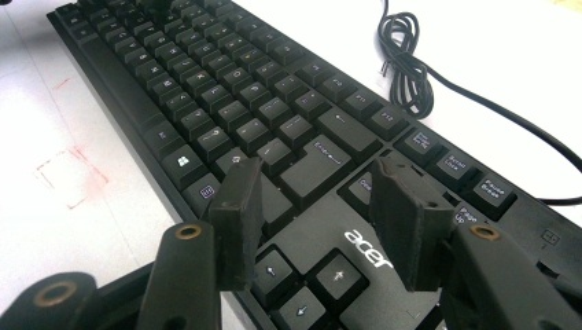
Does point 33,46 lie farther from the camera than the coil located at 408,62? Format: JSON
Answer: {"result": true}
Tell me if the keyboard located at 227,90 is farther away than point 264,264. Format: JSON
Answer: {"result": true}
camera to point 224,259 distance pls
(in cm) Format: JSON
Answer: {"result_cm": 7.3}
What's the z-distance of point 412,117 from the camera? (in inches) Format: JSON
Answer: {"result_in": 6.5}
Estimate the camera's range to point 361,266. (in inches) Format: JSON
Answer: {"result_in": 4.8}
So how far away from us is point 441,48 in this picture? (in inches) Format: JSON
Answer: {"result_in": 9.3}
